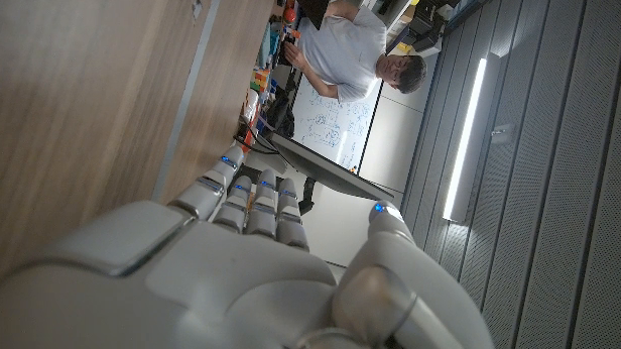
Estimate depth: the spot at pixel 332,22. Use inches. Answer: About 52.4 inches.
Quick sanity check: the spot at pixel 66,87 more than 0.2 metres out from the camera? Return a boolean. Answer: False
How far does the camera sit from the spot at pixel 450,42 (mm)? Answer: About 2460 millimetres.
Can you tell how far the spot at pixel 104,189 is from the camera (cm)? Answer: About 15.2 centimetres.
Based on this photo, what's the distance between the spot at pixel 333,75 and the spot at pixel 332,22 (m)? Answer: About 0.260 metres.
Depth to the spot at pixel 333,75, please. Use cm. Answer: About 140.7 centimetres.
